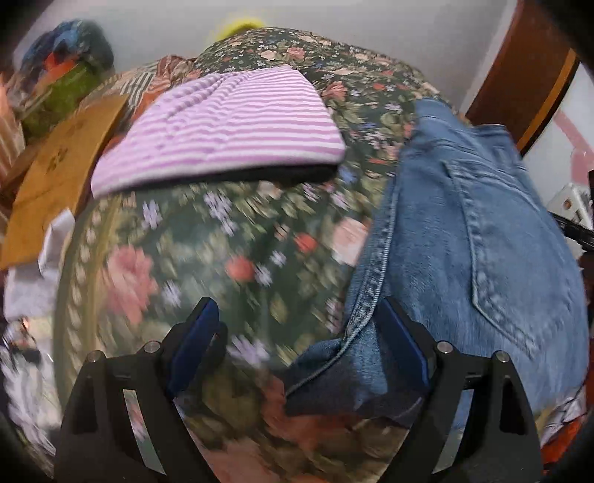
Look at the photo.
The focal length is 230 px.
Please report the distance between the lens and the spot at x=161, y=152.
188 mm

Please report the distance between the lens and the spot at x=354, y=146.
246 mm

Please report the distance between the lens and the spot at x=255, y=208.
193 mm

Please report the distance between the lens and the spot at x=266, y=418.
119 mm

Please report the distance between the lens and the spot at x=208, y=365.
127 mm

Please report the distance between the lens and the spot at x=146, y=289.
132 mm

